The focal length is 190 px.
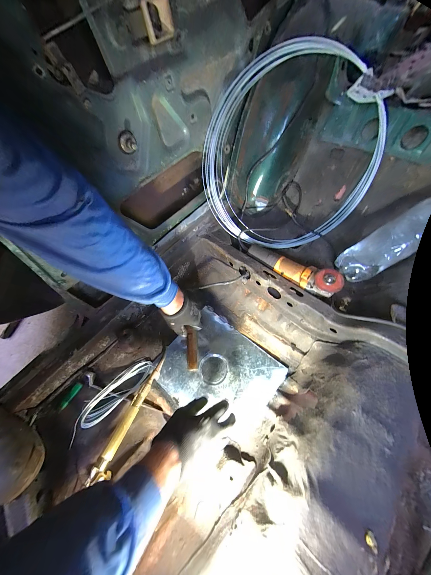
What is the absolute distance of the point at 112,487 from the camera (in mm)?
259

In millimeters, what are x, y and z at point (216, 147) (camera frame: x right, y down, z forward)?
(3, -400, 543)

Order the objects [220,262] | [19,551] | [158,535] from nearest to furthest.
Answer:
1. [19,551]
2. [158,535]
3. [220,262]

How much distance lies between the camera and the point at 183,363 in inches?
22.73

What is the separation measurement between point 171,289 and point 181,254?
244 mm

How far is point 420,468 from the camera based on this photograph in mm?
406

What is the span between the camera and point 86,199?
257 mm

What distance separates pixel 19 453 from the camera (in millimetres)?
375

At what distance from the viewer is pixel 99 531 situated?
21.8 cm

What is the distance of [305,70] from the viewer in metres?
0.468

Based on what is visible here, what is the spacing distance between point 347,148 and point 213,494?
3.183ft

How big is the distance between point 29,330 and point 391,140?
163.6cm

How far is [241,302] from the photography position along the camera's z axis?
0.630 metres

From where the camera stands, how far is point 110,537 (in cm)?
21.8

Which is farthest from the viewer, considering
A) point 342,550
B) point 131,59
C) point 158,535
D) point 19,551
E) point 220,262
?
point 220,262

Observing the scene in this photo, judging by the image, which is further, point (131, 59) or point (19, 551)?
point (131, 59)

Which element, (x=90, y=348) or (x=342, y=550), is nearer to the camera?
(x=342, y=550)

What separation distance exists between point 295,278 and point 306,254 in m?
0.152

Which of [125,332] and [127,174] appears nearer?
[127,174]

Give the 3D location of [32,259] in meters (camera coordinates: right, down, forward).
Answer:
(-0.337, -0.052, 0.349)

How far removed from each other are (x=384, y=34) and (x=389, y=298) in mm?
713

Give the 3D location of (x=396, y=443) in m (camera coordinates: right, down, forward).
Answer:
(0.300, 0.258, 0.314)

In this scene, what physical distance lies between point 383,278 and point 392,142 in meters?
0.366
